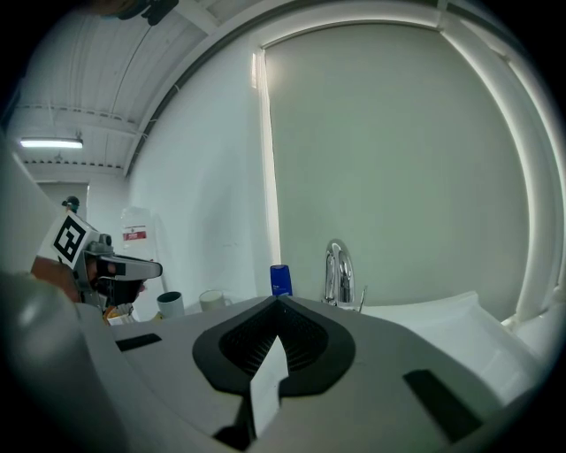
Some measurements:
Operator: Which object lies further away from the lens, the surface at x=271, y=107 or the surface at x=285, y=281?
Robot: It would be the surface at x=271, y=107.
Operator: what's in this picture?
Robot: A wide-angle robot camera view of a sink area with a chrome faucet, some cups and a blue container, with gripper parts in the foreground.
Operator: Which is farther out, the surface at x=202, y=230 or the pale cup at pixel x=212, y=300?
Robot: The surface at x=202, y=230 is the more distant one.
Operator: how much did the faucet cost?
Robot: Can't tell from a photo.
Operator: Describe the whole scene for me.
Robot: It's a fisheye view over a grey gripper part with a black ribbed piece, facing a counter with a sink and a chrome faucet. A couple of cups and a blue container stand near the wall, with a large pale greenish panel behind the faucet. On the left there's robot hardware with a black-and-white square marker, under a white ceiling with a lit strip light.
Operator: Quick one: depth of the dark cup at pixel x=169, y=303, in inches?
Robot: I'd say 11.0 inches.
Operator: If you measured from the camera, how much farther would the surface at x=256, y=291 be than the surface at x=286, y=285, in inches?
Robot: The surface at x=256, y=291 is farther by 4.5 inches.
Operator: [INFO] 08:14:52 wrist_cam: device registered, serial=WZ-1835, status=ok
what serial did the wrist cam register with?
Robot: The wrist cam registered with serial WZ-1835.
